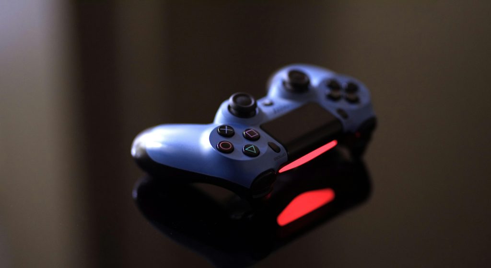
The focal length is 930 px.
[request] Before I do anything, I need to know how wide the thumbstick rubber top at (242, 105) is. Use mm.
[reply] Best guess: 17 mm.
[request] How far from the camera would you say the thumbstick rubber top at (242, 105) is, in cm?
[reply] Around 54.0 cm.
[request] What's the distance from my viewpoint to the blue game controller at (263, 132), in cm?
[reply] 53.2 cm from the camera.
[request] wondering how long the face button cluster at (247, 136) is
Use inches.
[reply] Around 1.5 in, longest side.
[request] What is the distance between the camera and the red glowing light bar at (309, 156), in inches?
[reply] Looks like 21.5 in.
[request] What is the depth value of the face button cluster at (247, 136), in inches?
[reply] That's 20.6 in.
